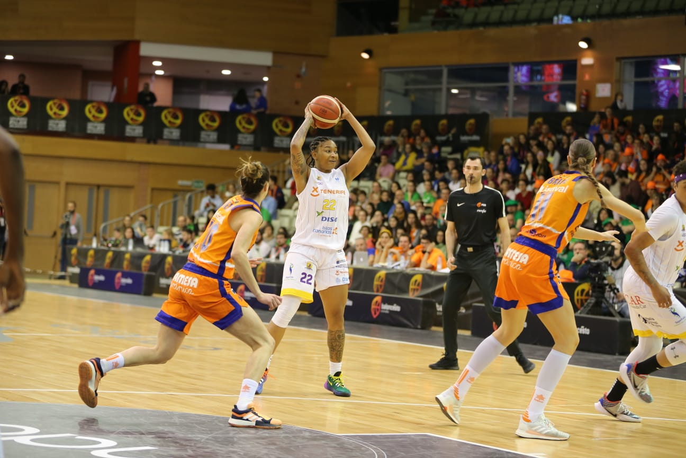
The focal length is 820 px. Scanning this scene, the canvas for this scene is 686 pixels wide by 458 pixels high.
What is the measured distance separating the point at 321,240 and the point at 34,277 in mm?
19085

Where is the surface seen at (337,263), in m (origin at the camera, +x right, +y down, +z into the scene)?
(-0.05, 0.29, 6.76)

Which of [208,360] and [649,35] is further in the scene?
[649,35]

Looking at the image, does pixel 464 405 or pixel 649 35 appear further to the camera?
pixel 649 35

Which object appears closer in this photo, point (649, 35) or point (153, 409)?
point (153, 409)

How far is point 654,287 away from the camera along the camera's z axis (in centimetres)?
557

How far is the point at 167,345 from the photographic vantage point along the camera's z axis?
17.6 ft

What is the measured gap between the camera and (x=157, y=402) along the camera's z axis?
5.97 meters

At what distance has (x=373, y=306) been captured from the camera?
1402cm

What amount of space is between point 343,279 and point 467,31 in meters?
18.6

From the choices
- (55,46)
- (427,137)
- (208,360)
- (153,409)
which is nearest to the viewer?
(153,409)

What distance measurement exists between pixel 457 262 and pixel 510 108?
50.1 ft

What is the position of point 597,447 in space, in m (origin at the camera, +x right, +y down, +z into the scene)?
(1.63, 1.39, 5.25)

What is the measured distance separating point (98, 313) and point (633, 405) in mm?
9049

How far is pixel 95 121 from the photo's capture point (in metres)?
24.1

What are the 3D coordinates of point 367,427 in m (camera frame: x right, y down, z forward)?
(0.16, 1.32, 5.49)

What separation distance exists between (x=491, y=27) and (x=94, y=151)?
12341 millimetres

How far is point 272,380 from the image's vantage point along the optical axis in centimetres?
738

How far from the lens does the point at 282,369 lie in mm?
8188

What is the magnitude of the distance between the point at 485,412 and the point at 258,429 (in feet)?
6.61

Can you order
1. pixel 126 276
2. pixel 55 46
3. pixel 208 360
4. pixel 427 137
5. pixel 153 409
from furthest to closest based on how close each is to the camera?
pixel 55 46 → pixel 427 137 → pixel 126 276 → pixel 208 360 → pixel 153 409

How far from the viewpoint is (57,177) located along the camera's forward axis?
25.2 meters

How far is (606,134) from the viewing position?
727 inches
